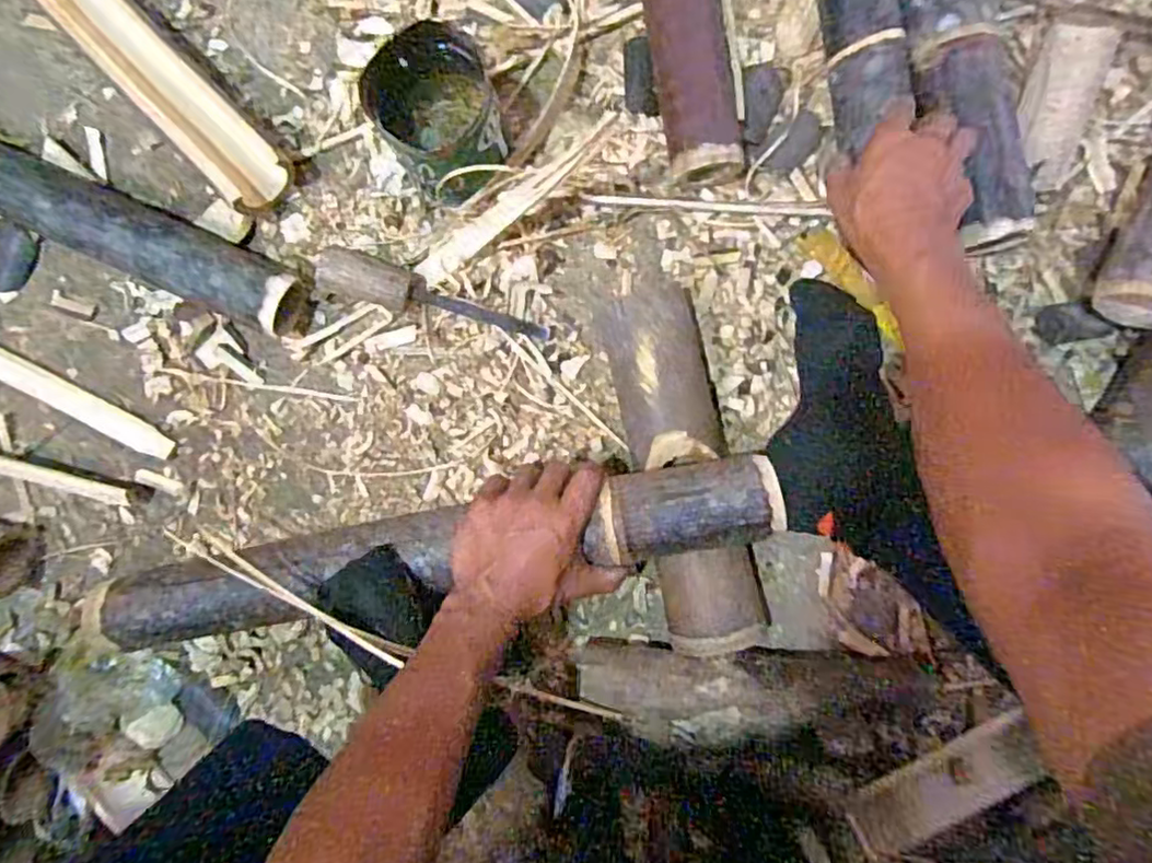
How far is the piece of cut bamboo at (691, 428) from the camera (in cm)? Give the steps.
Endpoints: (634, 280), (726, 652)
True span ≈ 33.4 cm
Span in pixels = √((726 - 634)² + (652 - 280)²) = 383 px
Focal length ≈ 680 px
Distance from the camera = focal length · true span / span in pixels = 680 · 33.4 / 383 = 59.3 cm
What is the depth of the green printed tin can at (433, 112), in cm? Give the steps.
Endpoints: (387, 39), (492, 177)
True span ≈ 14.8 cm
Span in pixels = √((492 - 387)² + (177 - 39)²) = 173 px
Distance from the camera = focal length · true span / span in pixels = 680 · 14.8 / 173 = 58.2 cm
